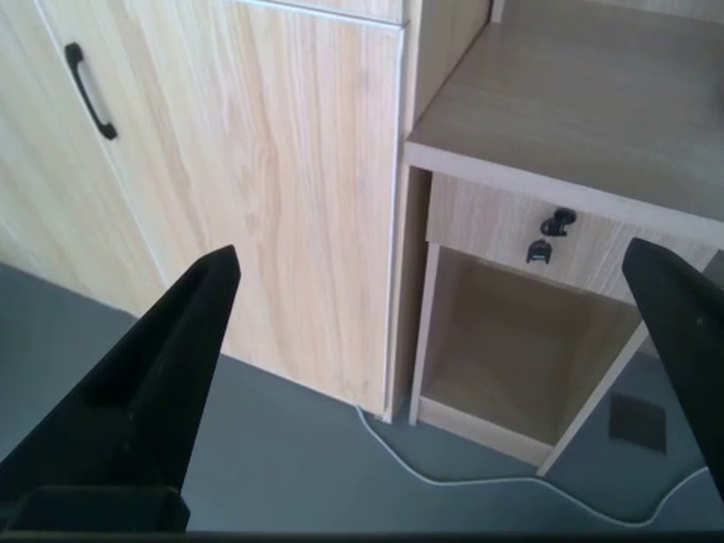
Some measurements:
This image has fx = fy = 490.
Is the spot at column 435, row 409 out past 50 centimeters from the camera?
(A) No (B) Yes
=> B
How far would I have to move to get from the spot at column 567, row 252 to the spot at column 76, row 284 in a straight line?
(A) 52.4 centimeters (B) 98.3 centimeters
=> B
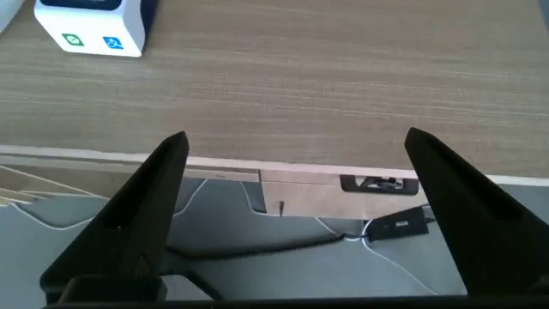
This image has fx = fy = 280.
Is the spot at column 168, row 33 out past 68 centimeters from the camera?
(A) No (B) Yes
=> A
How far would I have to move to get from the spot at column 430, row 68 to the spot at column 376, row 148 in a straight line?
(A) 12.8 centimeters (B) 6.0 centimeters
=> A
